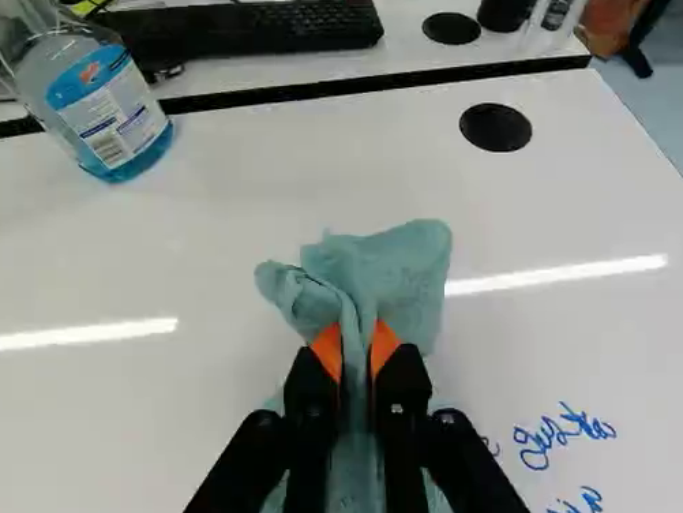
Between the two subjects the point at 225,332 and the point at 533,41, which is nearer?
the point at 225,332

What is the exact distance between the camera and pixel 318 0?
53.6 centimetres

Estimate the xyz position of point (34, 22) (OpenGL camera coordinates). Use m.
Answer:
(-0.250, 0.190, -0.277)

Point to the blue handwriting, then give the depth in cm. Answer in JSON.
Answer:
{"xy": [565, 435], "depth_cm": 23.9}

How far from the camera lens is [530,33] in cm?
47.5

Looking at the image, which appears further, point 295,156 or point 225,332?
point 295,156

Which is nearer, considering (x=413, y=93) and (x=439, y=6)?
(x=413, y=93)

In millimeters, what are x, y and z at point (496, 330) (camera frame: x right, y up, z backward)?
(140, -67, -285)

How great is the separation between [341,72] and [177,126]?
0.765ft

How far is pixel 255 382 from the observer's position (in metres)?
0.269

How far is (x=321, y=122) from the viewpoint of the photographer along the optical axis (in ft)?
1.427

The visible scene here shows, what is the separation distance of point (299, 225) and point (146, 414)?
216mm

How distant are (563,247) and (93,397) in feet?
1.489

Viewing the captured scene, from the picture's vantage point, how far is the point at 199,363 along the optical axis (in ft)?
0.912

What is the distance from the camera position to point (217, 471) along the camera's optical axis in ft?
0.333

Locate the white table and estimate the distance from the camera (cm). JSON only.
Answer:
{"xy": [232, 247], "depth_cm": 33.9}

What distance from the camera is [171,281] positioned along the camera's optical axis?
1.052 ft

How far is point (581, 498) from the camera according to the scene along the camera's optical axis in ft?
0.710

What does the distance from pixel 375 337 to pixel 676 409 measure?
29.7cm
